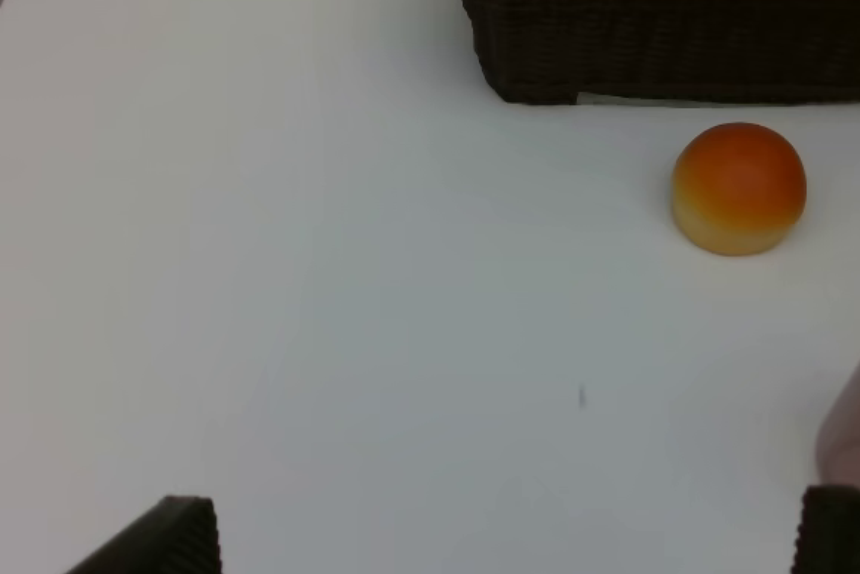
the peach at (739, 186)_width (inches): 2.5
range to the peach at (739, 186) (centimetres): 44.0
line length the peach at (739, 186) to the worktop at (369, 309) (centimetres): 19.0
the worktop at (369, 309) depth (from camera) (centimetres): 44.3
